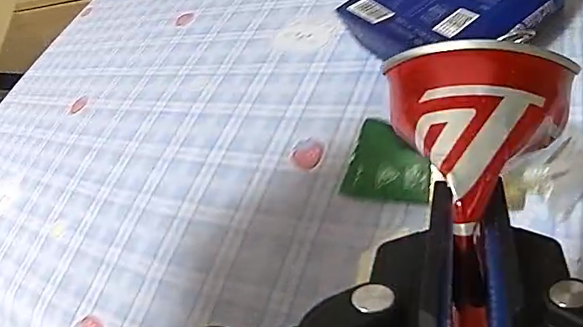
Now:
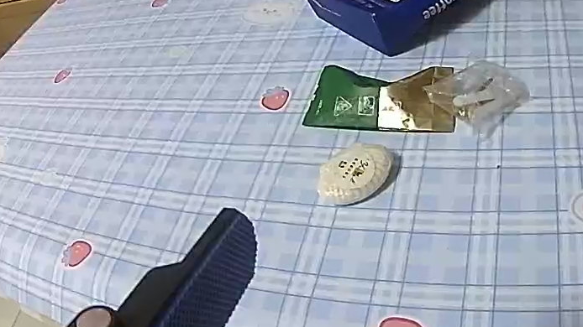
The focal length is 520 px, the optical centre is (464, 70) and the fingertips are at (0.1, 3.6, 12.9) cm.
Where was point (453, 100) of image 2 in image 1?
[521, 174]
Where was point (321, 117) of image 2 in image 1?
[361, 187]
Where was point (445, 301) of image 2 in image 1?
out of view
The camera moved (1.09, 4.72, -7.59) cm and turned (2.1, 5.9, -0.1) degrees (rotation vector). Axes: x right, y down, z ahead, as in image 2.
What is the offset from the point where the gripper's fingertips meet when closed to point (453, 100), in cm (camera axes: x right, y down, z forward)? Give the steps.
Match in image 1: (521, 174)
Lens distortion: small
Corrected for the turn = (521, 174) rotated by (-2.1, -5.9, 0.1) degrees = (467, 193)
Disparity in y = 193 - 100 = 93 px
Pixels from centre = 193 - 70 = 123 px
Depth = (focal length × move down - pixels from centre × move ahead) / disparity = (520 × 4.72 - 123 × (-7.59)) / 93 = (2454.4 - (-933.57)) / 93 = 3387.97 / 93 = 36.4 cm
Right of the camera = (x - centre x) × depth / focal length = (453 - 464) × 36.4 / 520 = -0.8 cm
Down from the camera = (y - centre y) × depth / focal length = (100 - 70) × 36.4 / 520 = 2.1 cm
From the fingertips = (right, down, depth) - fingertips = (-0.8, 2.1, 36.4) - (0.1, 3.6, 12.9) = (-0.9, -1.5, 23.5) cm
Between the fingers? no
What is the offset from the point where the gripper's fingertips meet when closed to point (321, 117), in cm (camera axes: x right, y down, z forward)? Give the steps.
Match in image 1: (361, 187)
Lens distortion: small
Corrected for the turn = (361, 187) rotated by (-2.1, -5.9, 0.1) degrees = (303, 210)
Disparity in y = 210 - 117 = 93 px
Pixels from centre = 210 - 70 = 140 px
Depth = (focal length × move down - pixels from centre × move ahead) / disparity = (520 × 4.72 - 140 × (-7.59)) / 93 = (2454.4 - (-1062.6)) / 93 = 3517 / 93 = 37.8 cm
Right of the camera ≈ -10.7 cm
Down from the camera ≈ 3.5 cm
From the fingertips = (right, down, depth) - fingertips = (-10.7, 3.5, 37.8) - (0.1, 3.6, 12.9) = (-10.8, -0.1, 24.9) cm
Between the fingers? no
